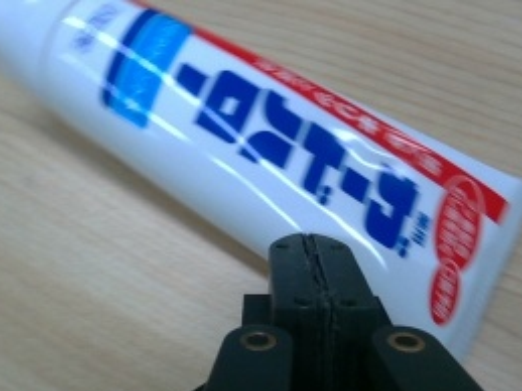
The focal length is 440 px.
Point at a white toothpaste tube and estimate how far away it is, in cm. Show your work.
Location: (265, 150)
Endpoints: (204, 216), (275, 65)
Span in the image = sqrt((275 - 204)**2 + (216 - 65)**2) = 167 px
True span ~ 4.7 cm
Depth = focal length * true span / span in the image = 440 * 4.7 / 167 = 12.4 cm
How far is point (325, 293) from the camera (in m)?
0.081
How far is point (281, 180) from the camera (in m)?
0.110
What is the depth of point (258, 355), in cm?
6.7
